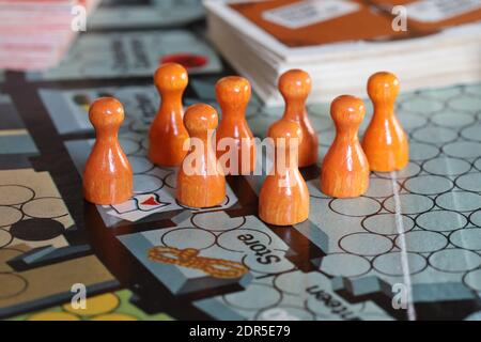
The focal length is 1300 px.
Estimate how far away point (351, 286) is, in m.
0.262
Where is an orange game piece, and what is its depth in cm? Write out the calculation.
Location: (107, 156)
Endpoints: (106, 97), (108, 203)
Size in pixels = sqrt((108 - 106)^2 + (203 - 97)^2) = 106 px
Physical size ≈ 2.4 cm
Distance = focal length * physical size / size in pixels = 1300 * 2.4 / 106 = 29.4 cm
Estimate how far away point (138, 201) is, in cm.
29.8
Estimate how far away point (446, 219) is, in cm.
28.8
